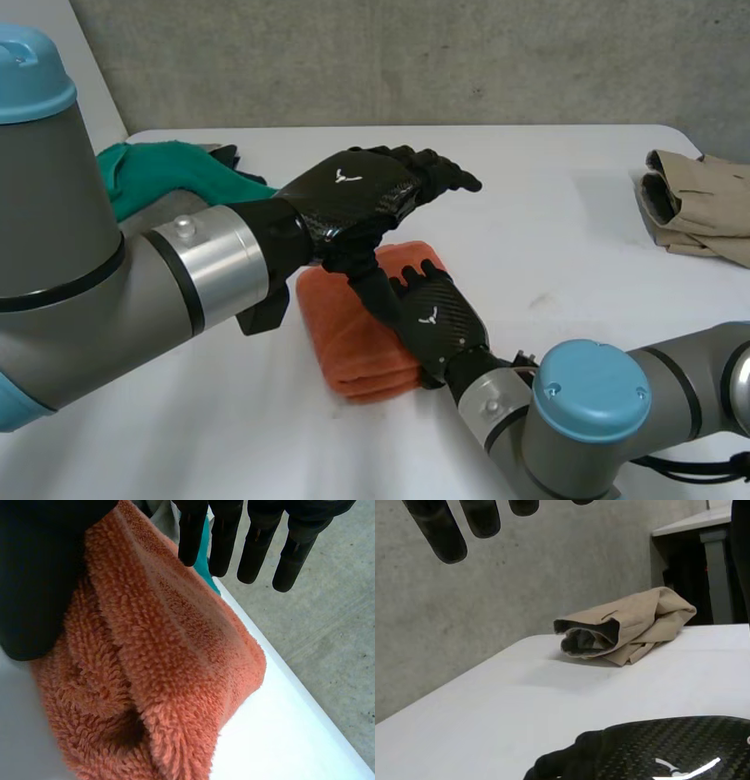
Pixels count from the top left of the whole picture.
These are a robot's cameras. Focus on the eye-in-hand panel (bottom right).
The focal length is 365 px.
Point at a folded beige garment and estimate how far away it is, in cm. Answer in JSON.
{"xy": [620, 625], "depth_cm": 60.9}
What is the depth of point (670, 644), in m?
0.681
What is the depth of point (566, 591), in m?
1.175
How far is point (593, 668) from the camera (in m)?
0.663
